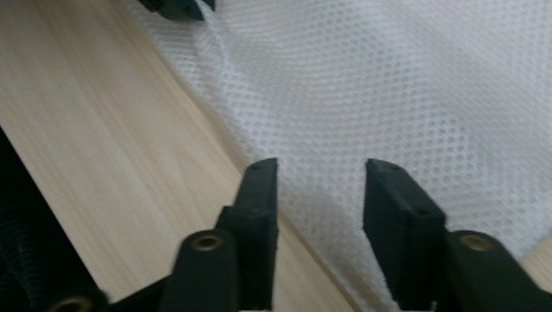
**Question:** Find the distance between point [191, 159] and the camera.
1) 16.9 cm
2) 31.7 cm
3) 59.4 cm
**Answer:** 1) 16.9 cm

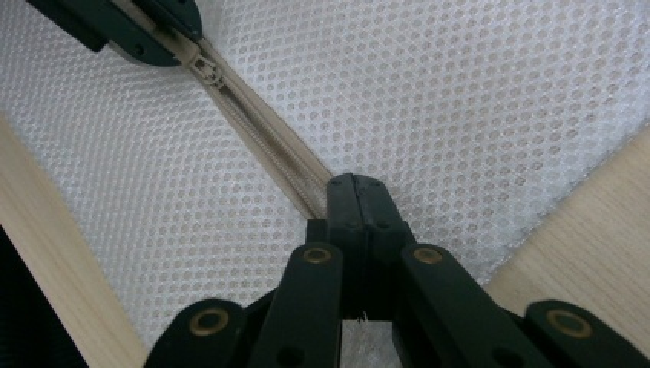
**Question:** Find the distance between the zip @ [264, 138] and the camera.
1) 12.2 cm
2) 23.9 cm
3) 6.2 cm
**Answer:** 1) 12.2 cm

